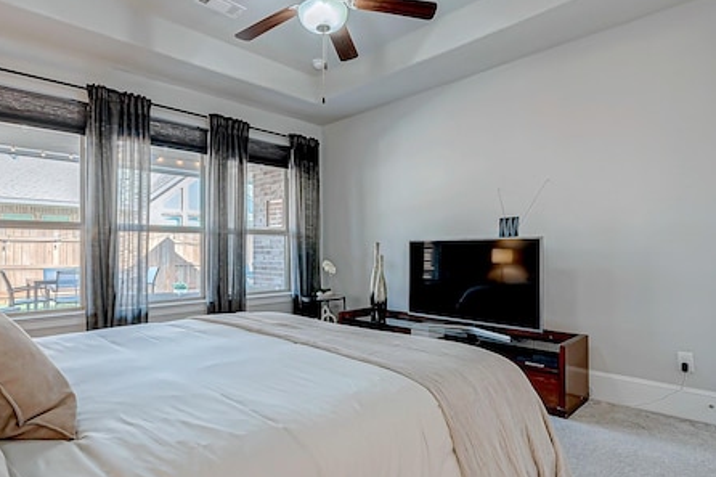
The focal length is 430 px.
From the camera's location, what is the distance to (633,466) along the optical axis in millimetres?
2244

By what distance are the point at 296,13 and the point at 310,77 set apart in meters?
1.96

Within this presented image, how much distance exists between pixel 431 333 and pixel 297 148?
2614mm

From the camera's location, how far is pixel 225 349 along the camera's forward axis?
1789 millimetres

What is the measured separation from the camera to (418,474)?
1.16 m

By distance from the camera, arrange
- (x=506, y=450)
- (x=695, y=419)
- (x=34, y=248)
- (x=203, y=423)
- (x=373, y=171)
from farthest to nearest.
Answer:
(x=373, y=171) → (x=34, y=248) → (x=695, y=419) → (x=506, y=450) → (x=203, y=423)

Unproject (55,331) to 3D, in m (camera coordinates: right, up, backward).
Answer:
(-2.38, -0.73, -3.34)

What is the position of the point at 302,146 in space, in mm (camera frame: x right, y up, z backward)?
(-651, 1062, -5060)

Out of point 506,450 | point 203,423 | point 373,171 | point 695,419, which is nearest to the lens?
point 203,423

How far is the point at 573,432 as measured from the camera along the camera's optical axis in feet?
8.73

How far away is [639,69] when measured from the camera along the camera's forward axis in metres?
3.15

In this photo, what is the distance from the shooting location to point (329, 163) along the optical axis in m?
5.36

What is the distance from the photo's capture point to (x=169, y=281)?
162 inches

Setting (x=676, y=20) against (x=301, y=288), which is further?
(x=301, y=288)

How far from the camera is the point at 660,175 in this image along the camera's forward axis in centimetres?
305

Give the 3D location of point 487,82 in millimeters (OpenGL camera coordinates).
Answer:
(1153, 1390, -3921)

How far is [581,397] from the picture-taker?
3.15 metres

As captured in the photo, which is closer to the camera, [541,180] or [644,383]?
[644,383]

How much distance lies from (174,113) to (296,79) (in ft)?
4.05

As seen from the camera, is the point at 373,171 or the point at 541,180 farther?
the point at 373,171

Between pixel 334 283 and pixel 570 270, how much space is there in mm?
2691

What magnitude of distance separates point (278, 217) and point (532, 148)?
2.77m

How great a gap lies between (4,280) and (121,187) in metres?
1.09
